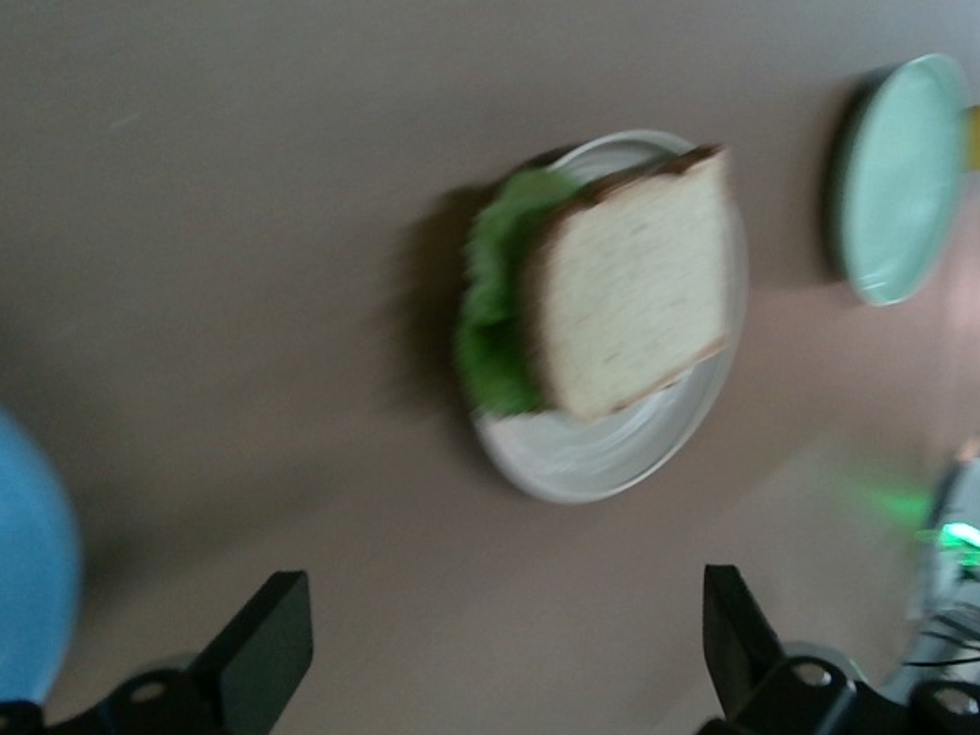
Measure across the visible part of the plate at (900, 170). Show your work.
Actual size ≈ 19.5 cm
Edge pixels: (877, 303), (920, 58)
Size in pixels = √((920 - 877)² + (303 - 58)²) = 249 px
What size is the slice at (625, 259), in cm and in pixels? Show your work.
Actual size ≈ 11.2 cm
Edge pixels: (624, 173), (628, 404)
Size in pixels = √((628 - 624)² + (404 - 173)²) = 231 px
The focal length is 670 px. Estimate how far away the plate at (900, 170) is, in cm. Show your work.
Distance = focal length × actual size / size in pixels = 670 × 19.5 / 249 = 52.5 cm
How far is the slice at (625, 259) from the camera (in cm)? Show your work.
Distance = focal length × actual size / size in pixels = 670 × 11.2 / 231 = 32.5 cm
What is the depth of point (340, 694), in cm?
31.8
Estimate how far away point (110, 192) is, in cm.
21.6
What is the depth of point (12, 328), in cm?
20.7
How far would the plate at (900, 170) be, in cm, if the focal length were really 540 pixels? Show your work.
Distance = focal length × actual size / size in pixels = 540 × 19.5 / 249 = 42.3 cm
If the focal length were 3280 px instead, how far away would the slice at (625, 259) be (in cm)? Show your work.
Distance = focal length × actual size / size in pixels = 3280 × 11.2 / 231 = 159.0 cm
